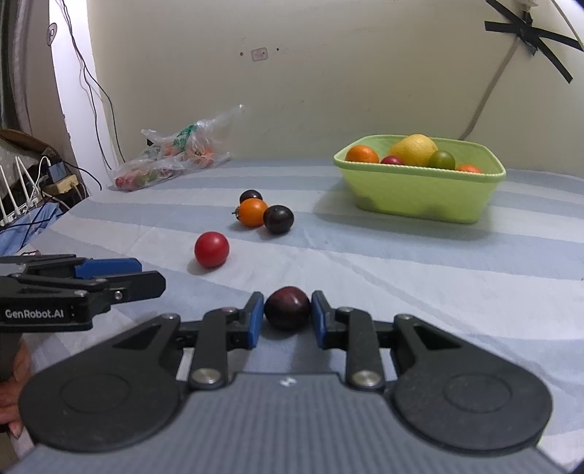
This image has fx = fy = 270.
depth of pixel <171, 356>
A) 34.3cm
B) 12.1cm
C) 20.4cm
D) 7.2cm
D) 7.2cm
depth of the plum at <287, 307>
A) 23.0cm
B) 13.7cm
B) 13.7cm
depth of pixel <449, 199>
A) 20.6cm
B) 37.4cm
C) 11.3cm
A) 20.6cm
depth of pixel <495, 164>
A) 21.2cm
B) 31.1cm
A) 21.2cm
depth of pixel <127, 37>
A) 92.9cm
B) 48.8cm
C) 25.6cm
B) 48.8cm
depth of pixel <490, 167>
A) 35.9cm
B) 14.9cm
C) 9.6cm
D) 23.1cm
D) 23.1cm
